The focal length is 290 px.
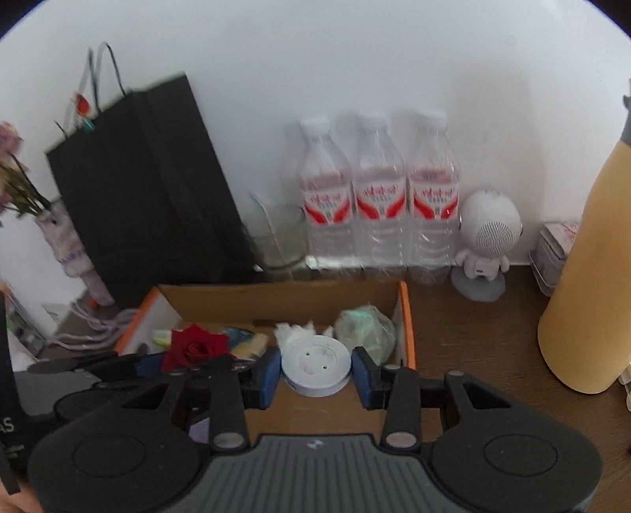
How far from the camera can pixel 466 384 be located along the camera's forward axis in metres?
0.079

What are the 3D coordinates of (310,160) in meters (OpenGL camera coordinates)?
(-0.007, 0.137, -0.304)

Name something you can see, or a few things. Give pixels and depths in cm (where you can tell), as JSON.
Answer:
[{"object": "round white disc", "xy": [317, 367], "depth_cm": 12.4}, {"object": "tall yellow bottle", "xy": [587, 276]}, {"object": "black paper bag", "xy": [146, 190], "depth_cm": 27.7}, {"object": "box", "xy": [276, 300], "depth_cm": 34.2}, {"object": "rose", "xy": [195, 349], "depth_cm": 23.0}]

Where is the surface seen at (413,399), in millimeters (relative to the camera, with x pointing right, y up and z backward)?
(27, -32, -74)

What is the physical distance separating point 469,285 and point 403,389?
1.109ft

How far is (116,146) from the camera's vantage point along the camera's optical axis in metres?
0.247

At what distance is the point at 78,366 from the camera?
15.9 cm

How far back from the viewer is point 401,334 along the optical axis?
27.6 centimetres

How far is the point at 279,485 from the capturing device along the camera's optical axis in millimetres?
43

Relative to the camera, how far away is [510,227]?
0.278 metres

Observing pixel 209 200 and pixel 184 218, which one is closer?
pixel 184 218

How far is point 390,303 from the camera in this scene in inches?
12.48

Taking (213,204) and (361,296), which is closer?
(361,296)

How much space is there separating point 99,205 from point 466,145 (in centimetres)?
48.1

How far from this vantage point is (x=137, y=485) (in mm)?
36

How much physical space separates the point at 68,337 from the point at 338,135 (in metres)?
0.615

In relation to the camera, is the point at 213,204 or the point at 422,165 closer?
the point at 422,165

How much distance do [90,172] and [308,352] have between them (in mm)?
373
